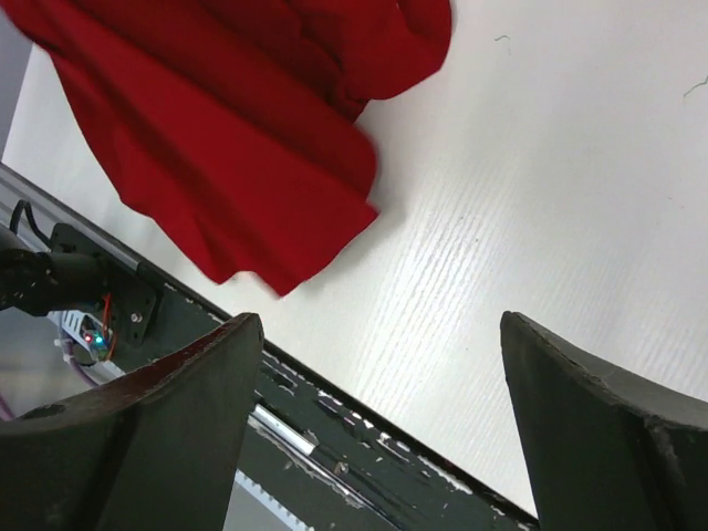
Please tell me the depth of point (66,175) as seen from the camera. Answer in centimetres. 60.6cm.
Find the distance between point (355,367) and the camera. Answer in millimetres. 403mm.
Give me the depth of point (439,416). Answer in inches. 14.4in.
